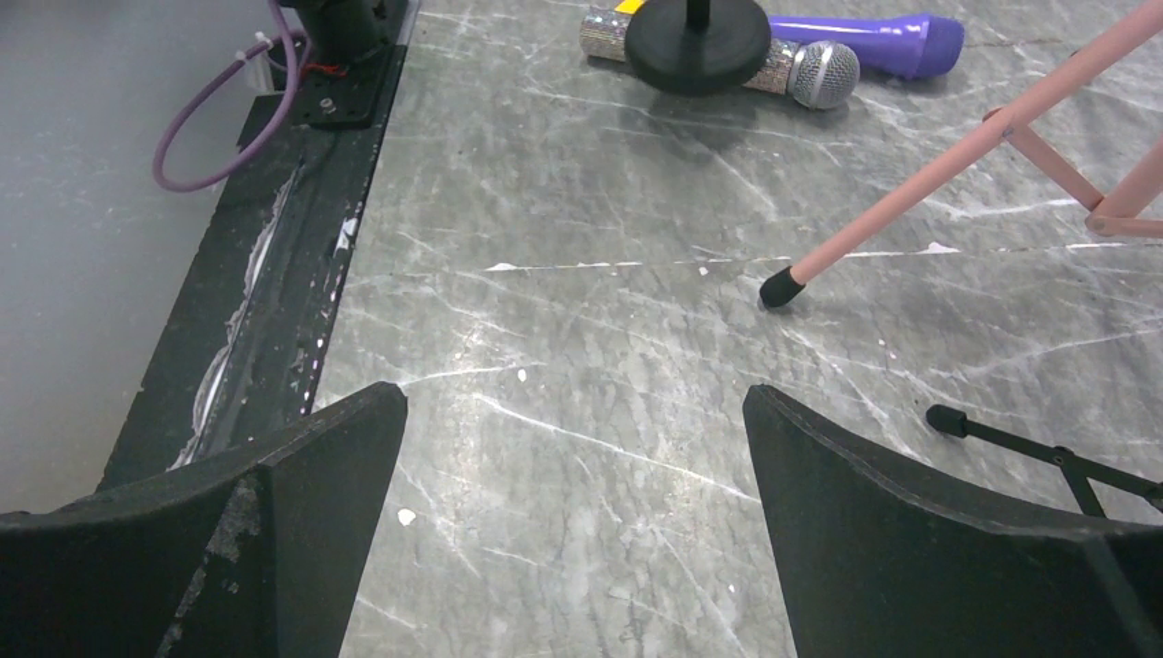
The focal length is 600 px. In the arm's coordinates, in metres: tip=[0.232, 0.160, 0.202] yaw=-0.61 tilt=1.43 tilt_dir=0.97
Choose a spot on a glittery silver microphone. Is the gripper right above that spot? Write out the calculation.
Glittery silver microphone: pixel (809, 71)
Spot straight below the gripper: (609, 556)
Gap right in the picture ≈ 0.159 m
Gap up in the picture ≈ 0.340 m
Picture right, in the arm's axes = (cos(yaw), sin(yaw)) = (cos(-0.61), sin(-0.61)) = (0.820, -0.573)
Picture up, in the arm's axes = (-sin(yaw), cos(yaw)) = (0.573, 0.820)
Move = gap right × picture right + gap up × picture up = 0.159 × (0.820, -0.573) + 0.340 × (0.573, 0.820) = (0.325, 0.188) m
Goal = tip + move = (0.232, 0.160) + (0.325, 0.188) = (0.557, 0.348) m
Distance to move = √(0.325² + 0.188²) = 0.375 m
Lined up (within 0.02 m)? 0.375 ≥ 0.02, so no
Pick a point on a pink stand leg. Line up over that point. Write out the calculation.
Pink stand leg: pixel (1121, 33)
Spot straight below the gripper: (609, 556)
Gap right in the picture ≈ 0.226 m
Gap up in the picture ≈ 0.173 m
Picture right, in the arm's axes = (cos(yaw), sin(yaw)) = (cos(-0.61), sin(-0.61)) = (0.820, -0.573)
Picture up, in the arm's axes = (-sin(yaw), cos(yaw)) = (0.573, 0.820)
Move = gap right × picture right + gap up × picture up = 0.226 × (0.820, -0.573) + 0.173 × (0.573, 0.820) = (0.284, 0.012) m
Goal = tip + move = (0.232, 0.160) + (0.284, 0.012) = (0.516, 0.172) m
Distance to move = √(0.284² + 0.012²) = 0.284 m
Lined up already (within 0.02 m)? 0.284 ≥ 0.02, so no
